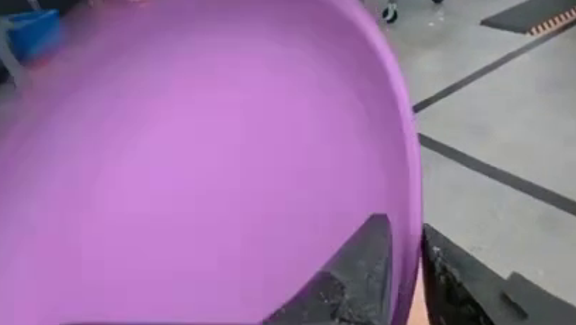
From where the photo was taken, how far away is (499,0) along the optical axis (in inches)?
125.71

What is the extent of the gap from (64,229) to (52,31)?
3.45m

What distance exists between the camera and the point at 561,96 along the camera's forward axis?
6.466 ft

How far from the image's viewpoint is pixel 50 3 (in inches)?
145.74

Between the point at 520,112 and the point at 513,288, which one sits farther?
the point at 520,112

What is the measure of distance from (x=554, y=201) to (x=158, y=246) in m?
1.59

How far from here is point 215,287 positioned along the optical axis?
0.18 m

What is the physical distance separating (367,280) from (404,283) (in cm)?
3.9

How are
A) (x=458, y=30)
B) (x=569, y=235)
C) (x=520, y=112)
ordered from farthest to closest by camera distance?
(x=458, y=30), (x=520, y=112), (x=569, y=235)

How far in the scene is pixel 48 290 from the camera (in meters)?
0.20

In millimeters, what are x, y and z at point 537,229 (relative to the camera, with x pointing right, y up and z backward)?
(805, -219, -1375)

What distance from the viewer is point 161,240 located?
0.20m

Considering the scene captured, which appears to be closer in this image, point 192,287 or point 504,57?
point 192,287

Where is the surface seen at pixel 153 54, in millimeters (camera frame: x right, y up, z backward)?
(-56, 46, -201)

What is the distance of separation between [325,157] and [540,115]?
205.7 centimetres

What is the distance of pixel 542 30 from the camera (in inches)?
103.78

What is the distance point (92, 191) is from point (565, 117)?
2085 mm

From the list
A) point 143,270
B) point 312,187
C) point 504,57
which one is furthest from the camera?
point 504,57

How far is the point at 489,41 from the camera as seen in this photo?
2663 millimetres

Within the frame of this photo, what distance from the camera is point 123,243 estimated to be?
0.655ft

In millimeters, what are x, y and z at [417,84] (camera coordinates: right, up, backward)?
(704, 425, -2392)

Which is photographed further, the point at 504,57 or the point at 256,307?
the point at 504,57
